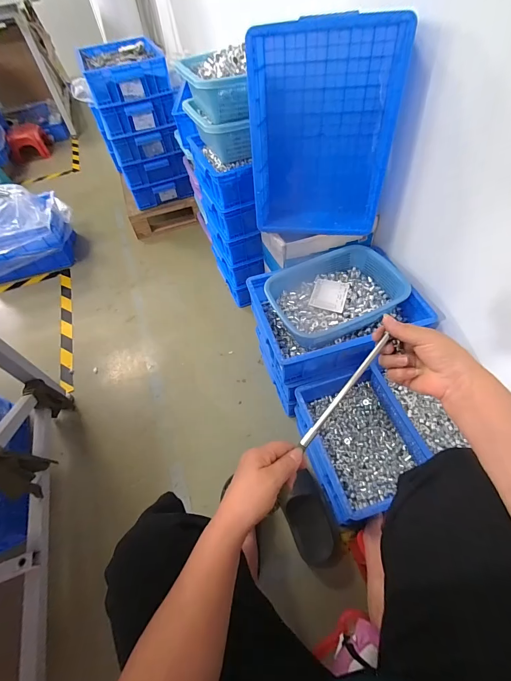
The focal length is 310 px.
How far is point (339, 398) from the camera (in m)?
0.40
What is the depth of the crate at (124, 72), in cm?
124.2
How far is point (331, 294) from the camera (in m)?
0.80
